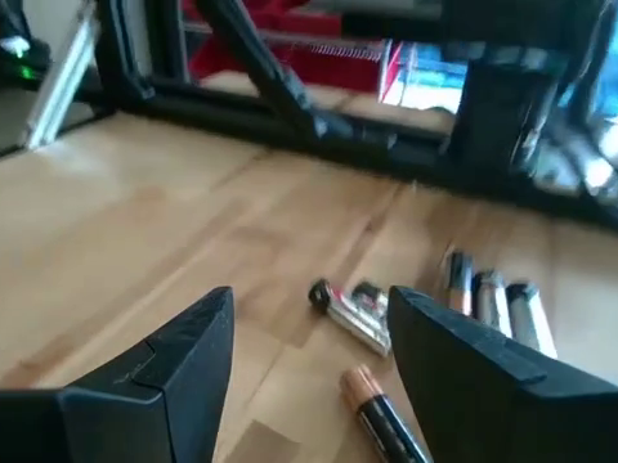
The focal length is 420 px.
- The glossy silver cylindrical battery at (528,315) gets reached by a sideways scan starting at the image centre if the scan goes which way, left or right?
- right
- In a sideways sweep starting at the far left edge of the camera view, does the gripper line up with the glossy silver cylindrical battery at (528,315) before or after its current spot?
- after
- If the gripper moved a little to the left in this view, would it get closer to the copper-and-black battery at (458,263)?
- no
